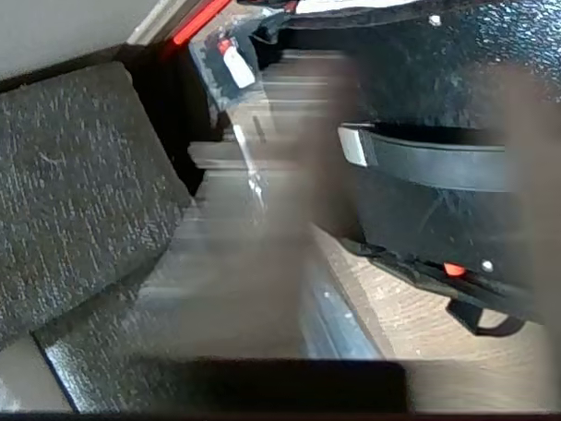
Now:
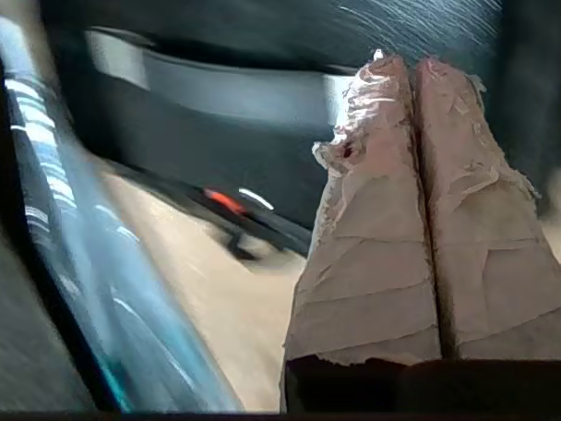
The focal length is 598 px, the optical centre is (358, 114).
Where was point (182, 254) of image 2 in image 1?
[404, 339]
